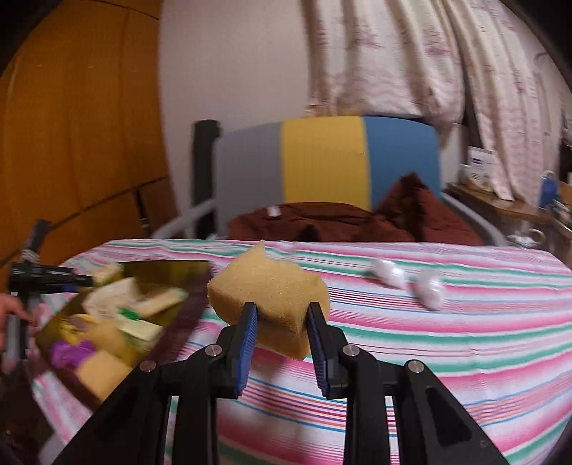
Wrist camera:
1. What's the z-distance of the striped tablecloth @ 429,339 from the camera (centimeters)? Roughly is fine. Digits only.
21
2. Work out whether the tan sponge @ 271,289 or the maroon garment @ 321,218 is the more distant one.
maroon garment
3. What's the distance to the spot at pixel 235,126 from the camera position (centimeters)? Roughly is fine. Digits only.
116
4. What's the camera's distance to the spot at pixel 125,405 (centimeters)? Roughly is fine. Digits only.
4
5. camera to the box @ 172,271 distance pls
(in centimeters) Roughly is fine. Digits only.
36
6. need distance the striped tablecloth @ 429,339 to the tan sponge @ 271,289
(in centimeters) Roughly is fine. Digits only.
22
